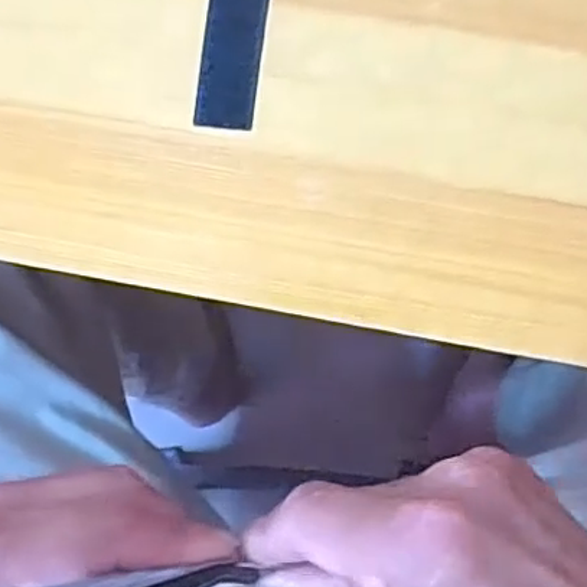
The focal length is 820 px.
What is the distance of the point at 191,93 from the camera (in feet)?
0.91

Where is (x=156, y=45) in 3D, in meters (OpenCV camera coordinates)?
(-0.046, -0.081, 0.277)

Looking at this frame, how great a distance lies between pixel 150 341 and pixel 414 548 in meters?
0.42

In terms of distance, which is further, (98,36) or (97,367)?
(97,367)

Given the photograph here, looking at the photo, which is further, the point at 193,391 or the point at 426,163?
the point at 193,391

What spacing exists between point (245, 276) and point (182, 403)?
38.8 centimetres

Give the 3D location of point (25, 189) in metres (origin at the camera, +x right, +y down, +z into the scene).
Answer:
(-0.089, -0.034, 0.272)

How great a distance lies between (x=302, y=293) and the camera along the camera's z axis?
0.893 ft

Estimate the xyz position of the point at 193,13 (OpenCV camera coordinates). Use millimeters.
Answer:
(-33, -91, 278)

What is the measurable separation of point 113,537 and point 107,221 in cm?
10.4

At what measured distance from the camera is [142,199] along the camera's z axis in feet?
0.90

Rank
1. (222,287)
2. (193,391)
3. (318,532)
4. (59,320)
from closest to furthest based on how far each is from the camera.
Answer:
(318,532), (222,287), (59,320), (193,391)

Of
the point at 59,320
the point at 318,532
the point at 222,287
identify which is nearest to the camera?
the point at 318,532

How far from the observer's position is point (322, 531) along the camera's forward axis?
8.73 inches

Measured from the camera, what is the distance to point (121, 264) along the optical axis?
0.892ft

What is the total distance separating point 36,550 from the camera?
0.715ft

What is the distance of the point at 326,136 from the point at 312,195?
20 millimetres

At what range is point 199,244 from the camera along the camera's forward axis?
0.27 metres

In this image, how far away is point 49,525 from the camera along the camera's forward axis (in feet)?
0.73

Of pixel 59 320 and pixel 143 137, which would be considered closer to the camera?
pixel 143 137

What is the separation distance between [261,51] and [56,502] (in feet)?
0.52

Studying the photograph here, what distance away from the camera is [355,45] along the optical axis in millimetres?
279
